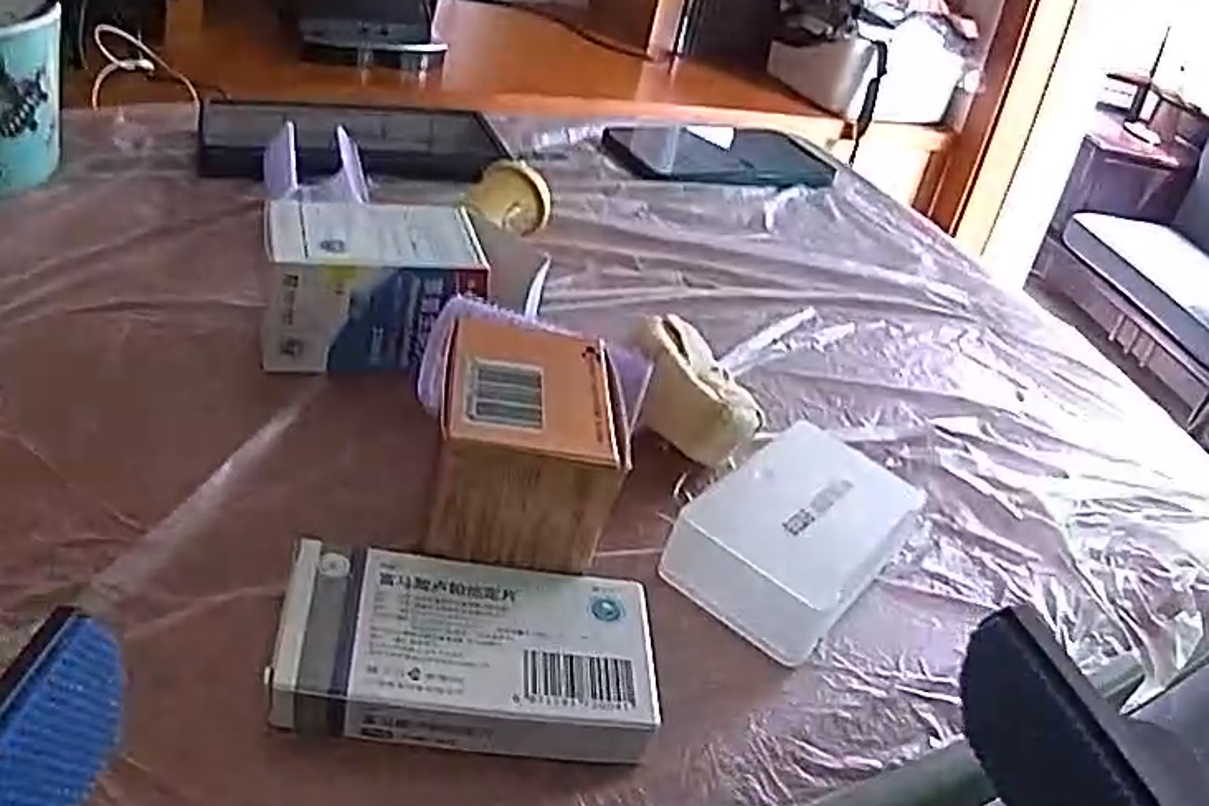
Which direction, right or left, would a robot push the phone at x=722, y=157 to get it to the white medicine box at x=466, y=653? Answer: left
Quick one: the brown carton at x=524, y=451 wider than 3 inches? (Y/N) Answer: N
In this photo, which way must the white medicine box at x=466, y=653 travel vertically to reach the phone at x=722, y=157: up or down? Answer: up
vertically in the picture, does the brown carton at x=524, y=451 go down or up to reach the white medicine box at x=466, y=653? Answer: down
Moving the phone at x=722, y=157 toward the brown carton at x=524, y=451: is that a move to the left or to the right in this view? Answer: left
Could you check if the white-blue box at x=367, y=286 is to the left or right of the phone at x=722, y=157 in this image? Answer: left
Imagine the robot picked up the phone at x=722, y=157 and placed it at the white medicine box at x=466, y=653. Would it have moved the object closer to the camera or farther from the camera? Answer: closer
